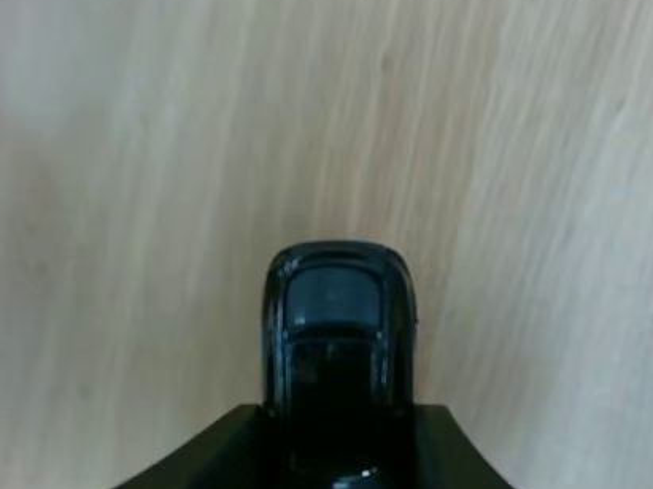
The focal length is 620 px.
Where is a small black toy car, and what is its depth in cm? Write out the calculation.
Position in the image: (337, 307)
Edge pixels: (269, 418), (410, 418)
Size in the image = 410 − 269 = 141 px
Real size ≈ 2.6 cm
Depth = focal length × real size ÷ size in the image = 620 × 2.6 ÷ 141 = 11.4 cm
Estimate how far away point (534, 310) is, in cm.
13.9
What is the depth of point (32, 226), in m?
0.134
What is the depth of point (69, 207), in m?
0.134
